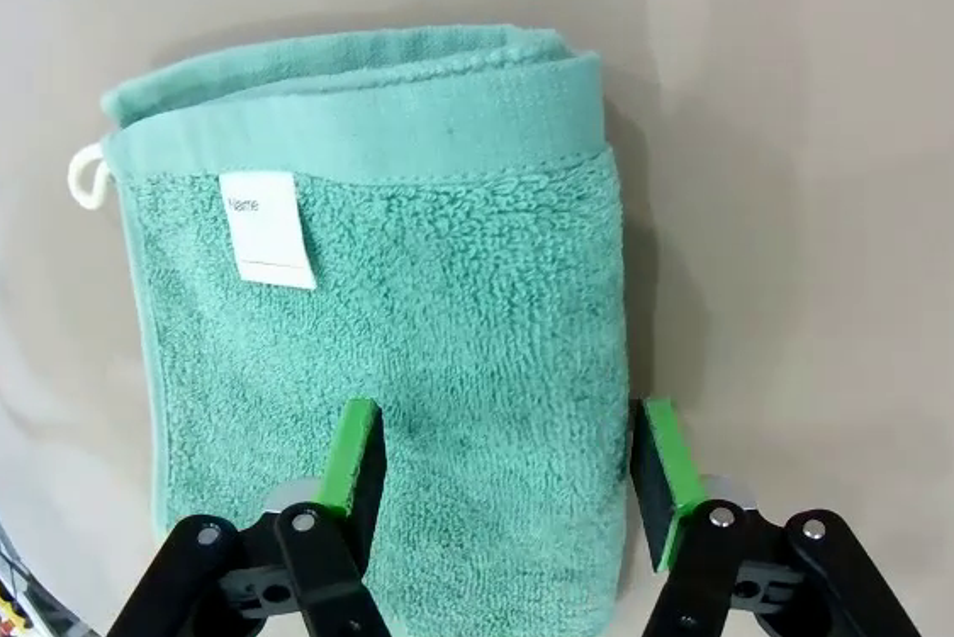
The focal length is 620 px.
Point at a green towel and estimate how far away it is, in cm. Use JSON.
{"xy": [447, 155], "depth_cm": 11.3}
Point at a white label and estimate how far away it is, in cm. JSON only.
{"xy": [258, 197], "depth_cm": 14.2}
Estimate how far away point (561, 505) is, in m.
0.136
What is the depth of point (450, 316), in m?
0.129
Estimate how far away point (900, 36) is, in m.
0.105
